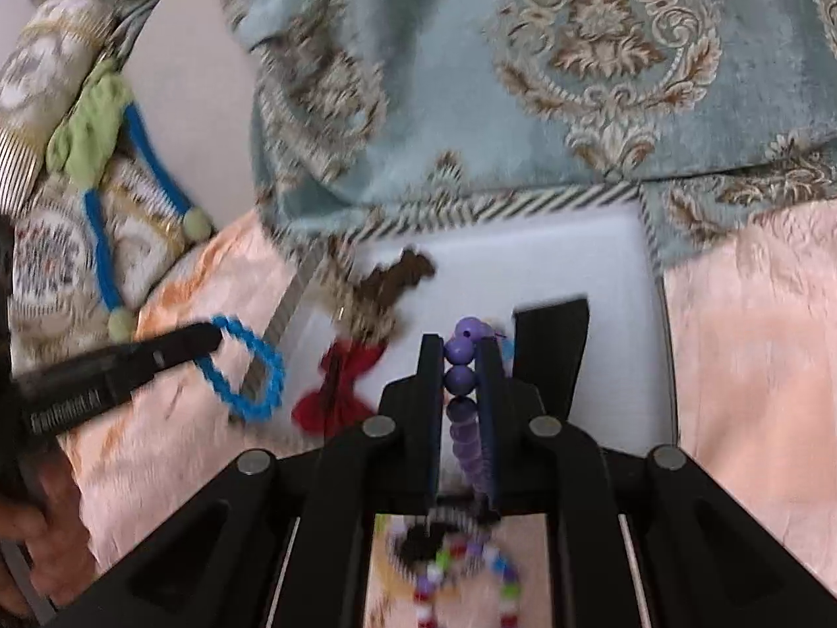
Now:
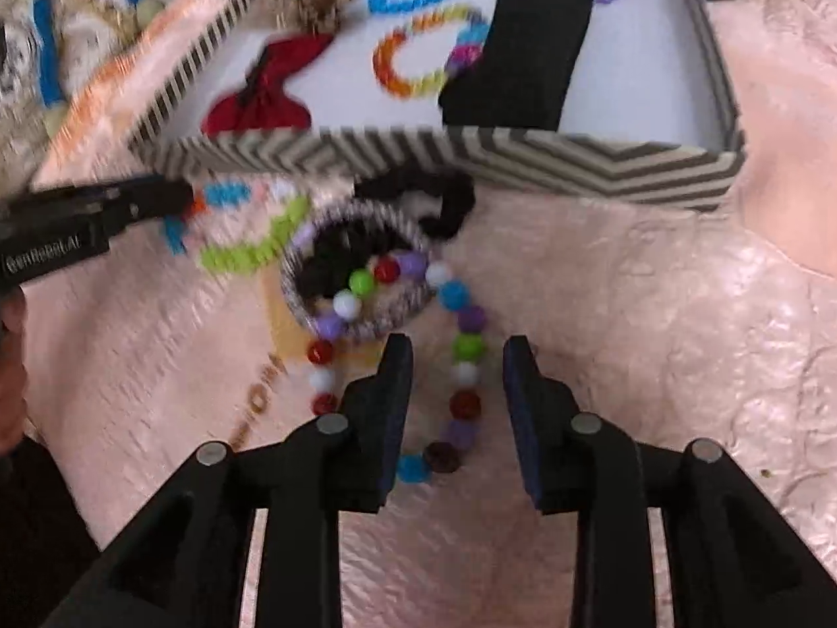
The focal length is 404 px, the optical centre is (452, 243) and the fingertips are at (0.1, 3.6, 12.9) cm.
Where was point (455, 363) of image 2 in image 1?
[502, 602]
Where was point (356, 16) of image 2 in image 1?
[406, 314]
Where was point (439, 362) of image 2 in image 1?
[491, 602]
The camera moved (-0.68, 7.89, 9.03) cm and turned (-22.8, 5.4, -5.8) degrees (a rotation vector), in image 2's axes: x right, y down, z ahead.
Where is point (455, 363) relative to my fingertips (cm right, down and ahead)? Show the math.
In image 1: (502, 602)
Lens distortion: too large to triangulate
Estimated depth ≈ 12.5 cm
Right of the camera = (x - centre x) * depth / focal length = (455 - 452) * 12.5 / 404 = 0.1 cm
Down from the camera = (y - centre y) * depth / focal length = (363 - 243) * 12.5 / 404 = 3.7 cm
Offset = (right, down, depth) - fingertips = (0.1, 3.7, 12.5) - (0.1, 3.6, 12.9) = (0.0, 0.1, -0.4) cm
Would closing now pinch that exact spot? yes
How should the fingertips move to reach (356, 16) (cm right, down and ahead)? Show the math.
In image 1: (406, 314)
Lens distortion: too large to triangulate
Estimated depth ≈ 24.3 cm
Right of the camera ≈ -6.7 cm
Down from the camera ≈ -15.8 cm
Offset = (right, down, depth) - fingertips = (-6.7, -15.8, 24.3) - (0.1, 3.6, 12.9) = (-6.8, -19.4, 11.4) cm
Would closing now pinch that exact spot? no
